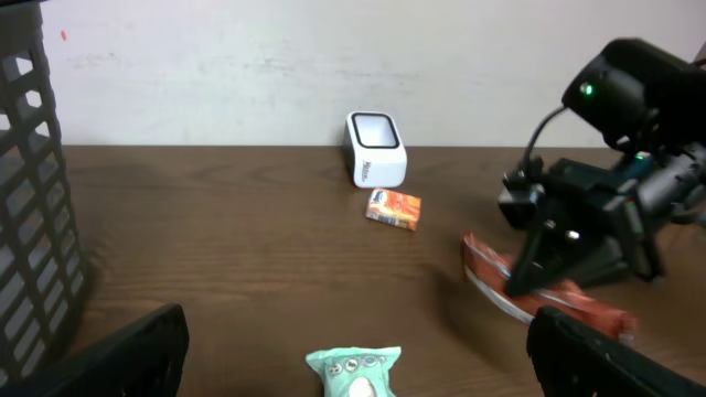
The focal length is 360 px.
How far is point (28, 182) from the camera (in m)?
0.236
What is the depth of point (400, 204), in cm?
54.4
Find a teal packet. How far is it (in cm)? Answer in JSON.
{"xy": [351, 368], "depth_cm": 30.7}
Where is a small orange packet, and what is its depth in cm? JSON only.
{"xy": [393, 208], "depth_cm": 53.0}
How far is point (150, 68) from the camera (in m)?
0.552
